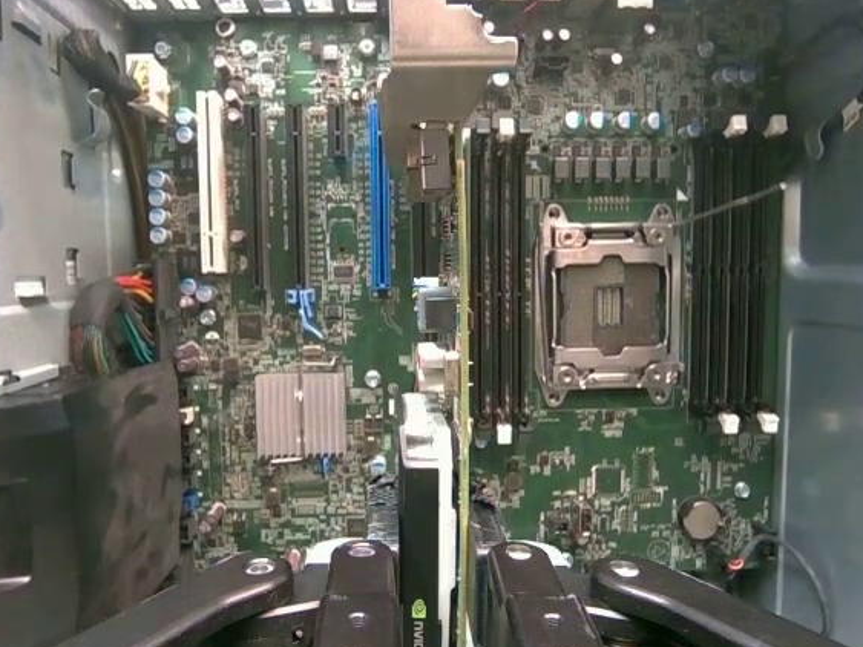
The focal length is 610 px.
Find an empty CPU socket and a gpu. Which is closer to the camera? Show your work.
Empty CPU socket: pixel (607, 304), depth ≈ 30.7 cm
Gpu: pixel (434, 465), depth ≈ 12.1 cm
Compare the depths: 12.1 < 30.7
Answer: gpu
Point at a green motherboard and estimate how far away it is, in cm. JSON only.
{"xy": [630, 482], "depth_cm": 31.7}
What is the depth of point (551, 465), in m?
0.32
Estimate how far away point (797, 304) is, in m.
0.30
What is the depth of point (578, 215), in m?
0.30
